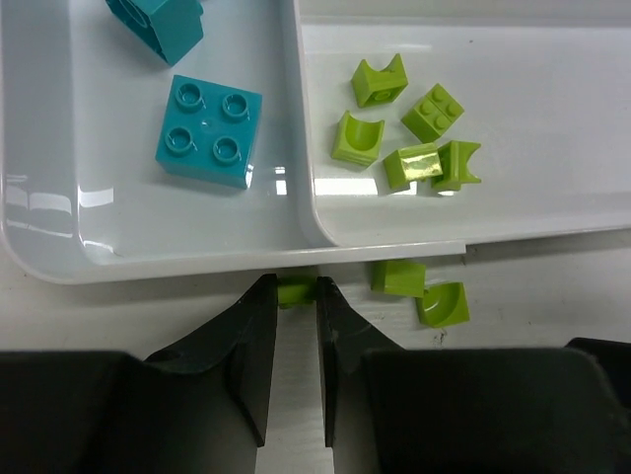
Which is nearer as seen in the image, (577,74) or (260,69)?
(260,69)

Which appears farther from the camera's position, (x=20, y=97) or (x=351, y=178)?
(x=351, y=178)

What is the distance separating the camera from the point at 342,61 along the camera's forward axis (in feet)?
0.525

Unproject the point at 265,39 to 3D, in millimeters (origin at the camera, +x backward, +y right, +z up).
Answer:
(-158, -21, 84)

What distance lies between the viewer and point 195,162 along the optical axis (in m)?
0.132

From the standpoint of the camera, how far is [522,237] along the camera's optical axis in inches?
5.53

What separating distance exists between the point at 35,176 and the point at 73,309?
0.169 feet

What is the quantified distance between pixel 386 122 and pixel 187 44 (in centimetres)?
8.5

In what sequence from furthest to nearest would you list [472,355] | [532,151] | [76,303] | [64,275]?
1. [532,151]
2. [76,303]
3. [64,275]
4. [472,355]

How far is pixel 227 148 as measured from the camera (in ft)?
0.439

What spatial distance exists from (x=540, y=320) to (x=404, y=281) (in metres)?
0.073

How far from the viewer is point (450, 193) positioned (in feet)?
0.539

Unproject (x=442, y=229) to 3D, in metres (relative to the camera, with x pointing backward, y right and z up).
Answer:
(-0.163, 0.052, 0.005)

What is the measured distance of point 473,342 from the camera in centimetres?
16.5

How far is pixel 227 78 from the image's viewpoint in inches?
6.09

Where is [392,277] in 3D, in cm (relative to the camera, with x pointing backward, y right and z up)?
(-14.7, 2.9, -1.3)

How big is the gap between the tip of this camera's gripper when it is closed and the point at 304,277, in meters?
0.003

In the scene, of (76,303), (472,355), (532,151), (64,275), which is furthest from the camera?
(532,151)

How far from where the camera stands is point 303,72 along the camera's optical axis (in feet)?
0.392

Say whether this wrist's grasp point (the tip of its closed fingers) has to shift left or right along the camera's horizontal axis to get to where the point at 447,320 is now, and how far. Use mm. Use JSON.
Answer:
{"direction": "right", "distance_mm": 57}

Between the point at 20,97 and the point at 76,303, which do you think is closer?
the point at 20,97

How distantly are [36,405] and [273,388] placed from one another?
5.08 inches

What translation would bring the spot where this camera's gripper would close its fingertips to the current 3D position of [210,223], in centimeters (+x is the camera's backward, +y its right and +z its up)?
(-0.1, -3.6, 2.4)

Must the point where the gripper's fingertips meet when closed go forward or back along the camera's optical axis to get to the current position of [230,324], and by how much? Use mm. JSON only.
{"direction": "back", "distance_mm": 55}

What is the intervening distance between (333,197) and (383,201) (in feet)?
0.068

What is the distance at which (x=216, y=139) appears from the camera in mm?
133

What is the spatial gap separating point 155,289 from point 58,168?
0.055 m
